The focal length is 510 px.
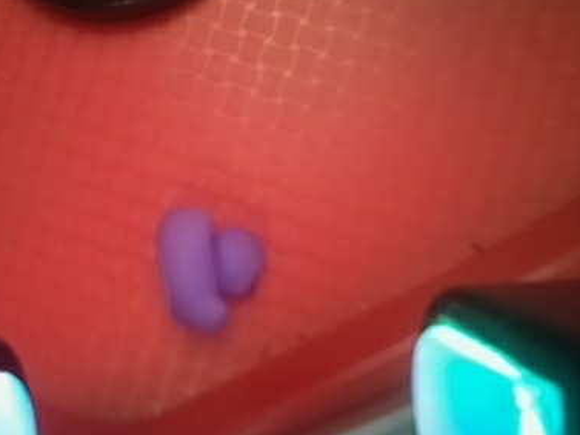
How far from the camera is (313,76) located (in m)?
0.142

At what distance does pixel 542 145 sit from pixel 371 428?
0.293 ft

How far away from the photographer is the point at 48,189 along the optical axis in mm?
141

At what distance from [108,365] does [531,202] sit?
0.126 metres

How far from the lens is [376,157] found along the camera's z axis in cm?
14.3

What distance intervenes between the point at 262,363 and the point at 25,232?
7.8 centimetres

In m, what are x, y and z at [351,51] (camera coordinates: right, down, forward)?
(0.018, -0.047, 0.143)

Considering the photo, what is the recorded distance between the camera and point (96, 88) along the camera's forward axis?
0.141m

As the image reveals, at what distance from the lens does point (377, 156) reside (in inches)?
5.63

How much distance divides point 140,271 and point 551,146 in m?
0.120

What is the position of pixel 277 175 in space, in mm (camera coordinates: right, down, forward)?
(-3, -11, 142)

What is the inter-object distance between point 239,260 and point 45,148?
0.068m

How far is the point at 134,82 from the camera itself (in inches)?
5.55

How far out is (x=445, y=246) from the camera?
0.144m

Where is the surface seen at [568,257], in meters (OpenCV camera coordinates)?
(0.072, 0.010, 0.137)

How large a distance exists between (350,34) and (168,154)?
6.2 centimetres

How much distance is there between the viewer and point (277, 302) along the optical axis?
142 mm

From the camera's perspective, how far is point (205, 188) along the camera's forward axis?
0.463 feet
